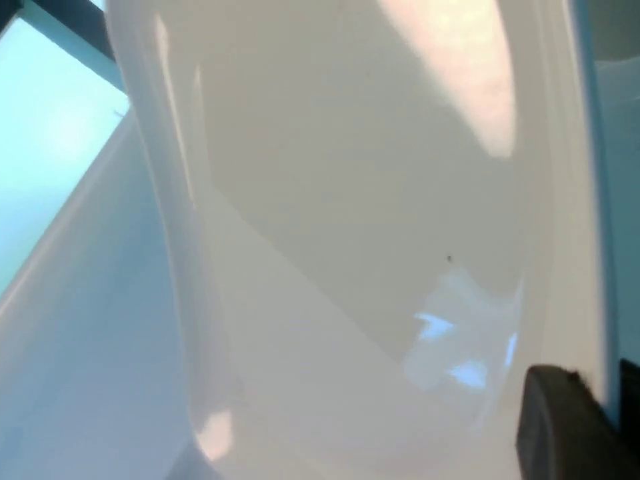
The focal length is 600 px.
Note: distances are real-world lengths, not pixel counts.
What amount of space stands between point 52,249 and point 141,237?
0.05 m

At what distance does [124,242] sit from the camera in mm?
348

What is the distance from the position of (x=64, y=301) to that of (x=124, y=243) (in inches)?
1.71

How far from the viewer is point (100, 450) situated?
363 millimetres

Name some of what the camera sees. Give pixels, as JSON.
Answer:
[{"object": "plate", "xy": [349, 201]}]

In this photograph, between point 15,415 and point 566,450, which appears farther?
point 15,415

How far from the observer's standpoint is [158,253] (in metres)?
0.36

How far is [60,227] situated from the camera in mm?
328

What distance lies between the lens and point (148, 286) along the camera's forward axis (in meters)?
0.36

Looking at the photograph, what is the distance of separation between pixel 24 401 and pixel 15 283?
65 mm

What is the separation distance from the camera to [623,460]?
0.07 m

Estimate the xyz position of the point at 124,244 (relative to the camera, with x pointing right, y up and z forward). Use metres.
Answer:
(-0.110, -0.003, 0.348)

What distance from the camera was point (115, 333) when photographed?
355mm

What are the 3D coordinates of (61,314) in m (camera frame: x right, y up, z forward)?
(-0.139, -0.040, 0.336)

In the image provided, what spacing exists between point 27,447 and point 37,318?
0.241 feet

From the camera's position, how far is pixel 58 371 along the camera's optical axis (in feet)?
1.12
